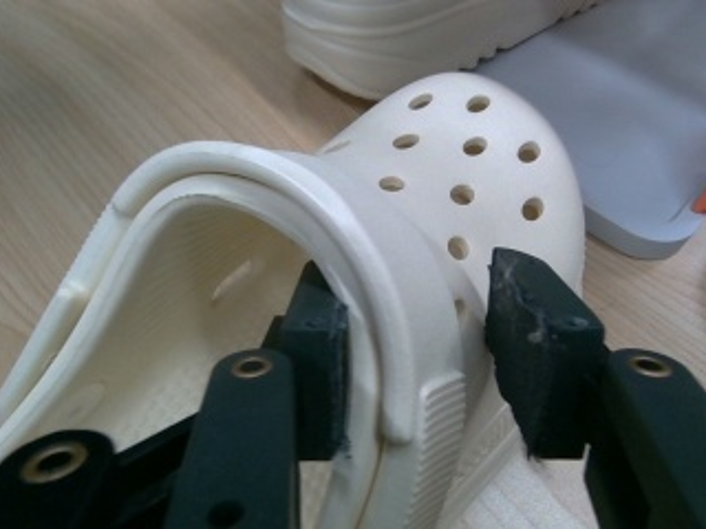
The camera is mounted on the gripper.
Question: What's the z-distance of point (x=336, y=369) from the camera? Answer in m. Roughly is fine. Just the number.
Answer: 0.07

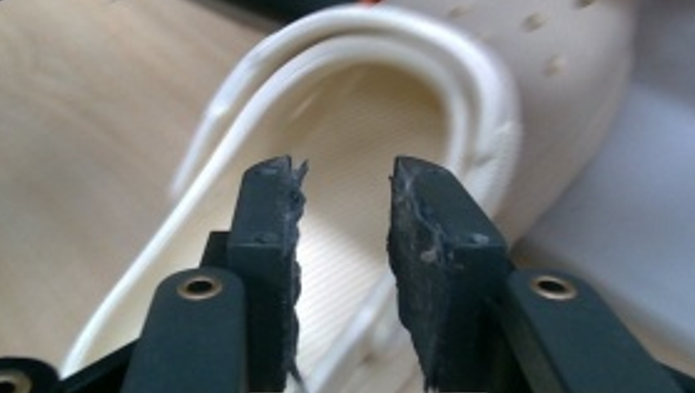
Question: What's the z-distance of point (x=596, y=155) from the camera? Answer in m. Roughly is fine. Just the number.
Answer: 0.24

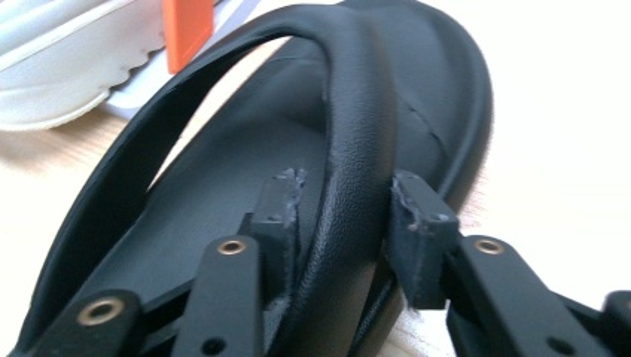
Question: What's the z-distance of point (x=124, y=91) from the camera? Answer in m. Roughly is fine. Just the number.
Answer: 0.18

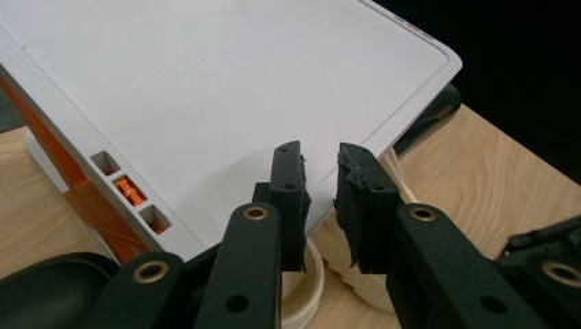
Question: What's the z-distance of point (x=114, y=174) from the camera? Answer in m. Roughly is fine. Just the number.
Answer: 0.08

